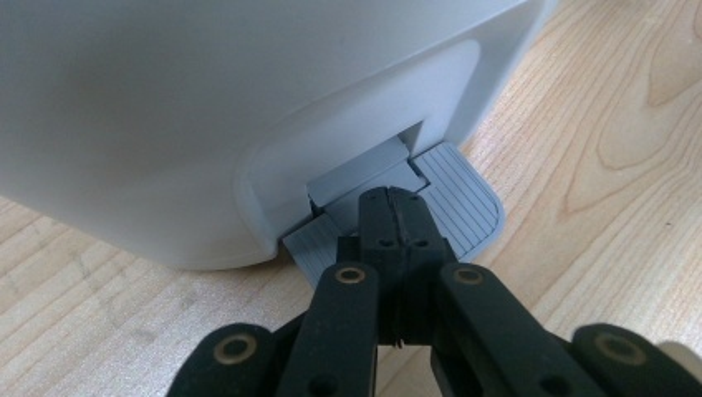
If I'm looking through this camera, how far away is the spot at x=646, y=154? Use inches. 5.6
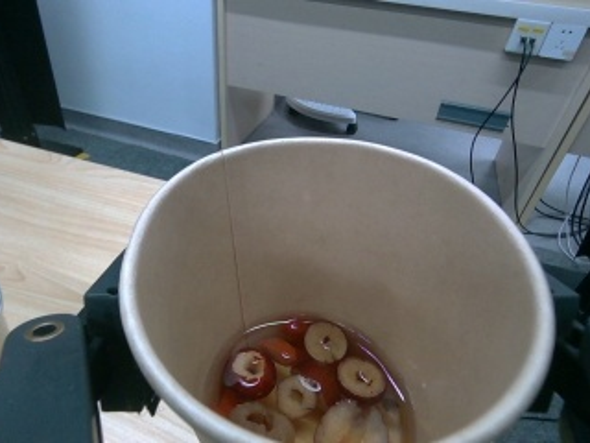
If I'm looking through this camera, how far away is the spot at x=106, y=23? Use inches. 59.0
